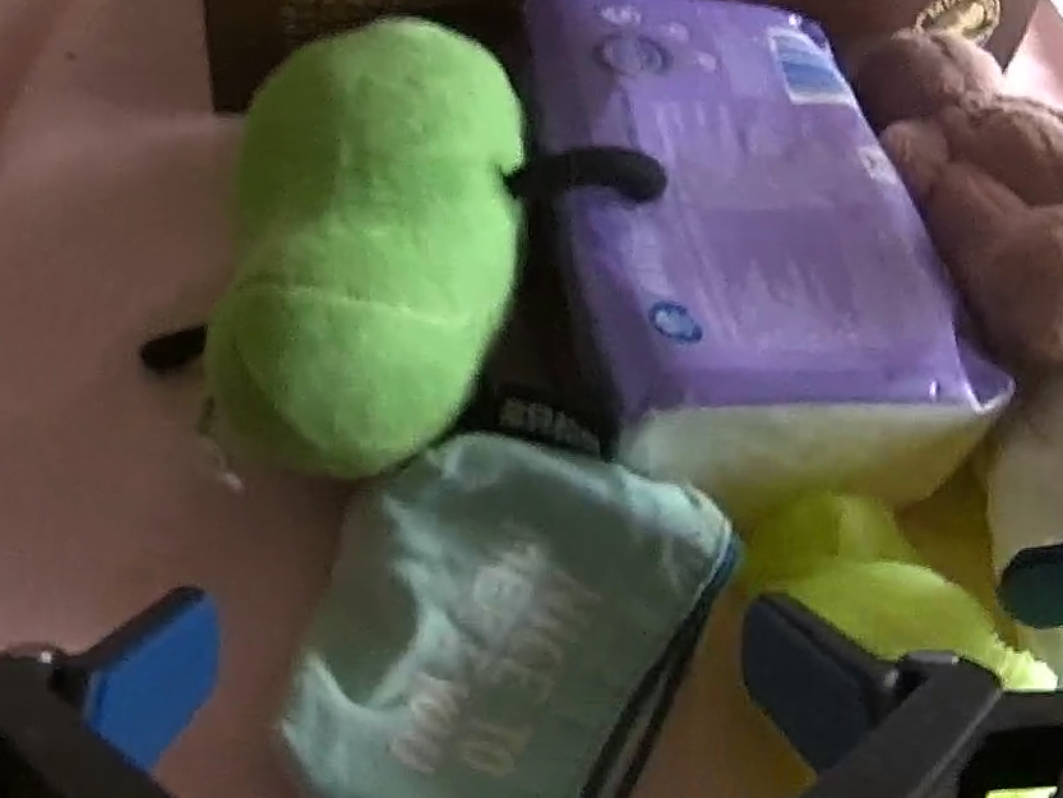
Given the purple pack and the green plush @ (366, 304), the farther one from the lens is the purple pack.
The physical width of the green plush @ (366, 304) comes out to 6 cm.
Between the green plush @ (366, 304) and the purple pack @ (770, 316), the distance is 9 cm.
